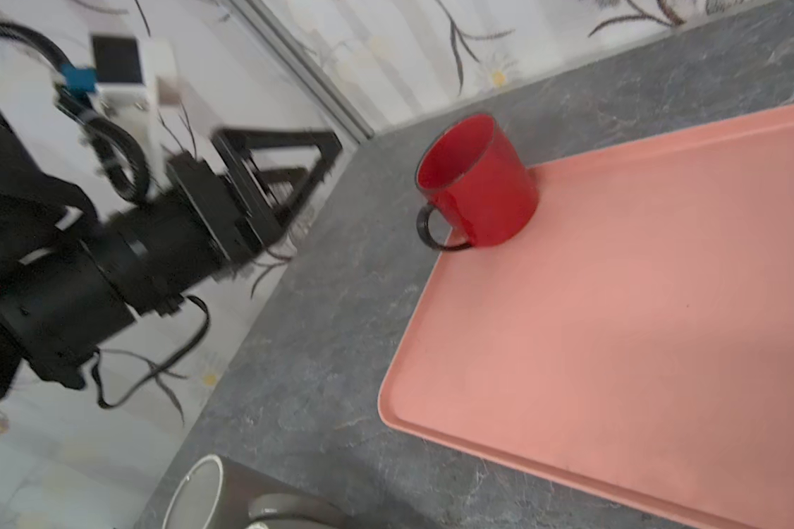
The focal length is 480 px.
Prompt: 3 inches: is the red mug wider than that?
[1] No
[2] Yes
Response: 2

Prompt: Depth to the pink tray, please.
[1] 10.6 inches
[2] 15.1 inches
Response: 1

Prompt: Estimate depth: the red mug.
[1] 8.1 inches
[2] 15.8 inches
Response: 2

